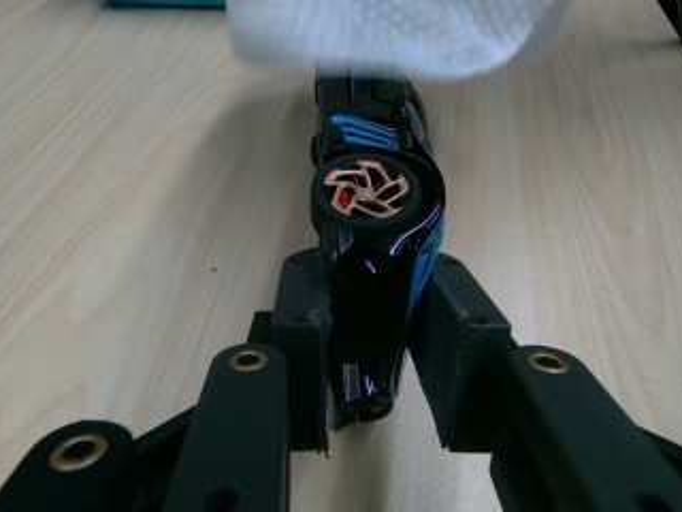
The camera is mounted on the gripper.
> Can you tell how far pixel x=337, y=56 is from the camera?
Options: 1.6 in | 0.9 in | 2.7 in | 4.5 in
4.5 in
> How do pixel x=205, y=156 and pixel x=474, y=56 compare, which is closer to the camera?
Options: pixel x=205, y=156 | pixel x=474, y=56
pixel x=474, y=56
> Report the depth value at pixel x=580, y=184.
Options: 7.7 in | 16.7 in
7.7 in
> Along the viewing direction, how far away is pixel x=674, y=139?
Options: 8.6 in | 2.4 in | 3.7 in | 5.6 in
8.6 in
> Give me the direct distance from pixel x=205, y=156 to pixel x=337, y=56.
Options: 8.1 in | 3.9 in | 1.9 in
3.9 in
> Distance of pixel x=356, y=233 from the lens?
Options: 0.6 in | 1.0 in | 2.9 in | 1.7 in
2.9 in
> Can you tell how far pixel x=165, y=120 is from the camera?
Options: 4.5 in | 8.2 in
8.2 in
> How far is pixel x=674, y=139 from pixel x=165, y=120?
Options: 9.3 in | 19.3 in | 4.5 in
9.3 in
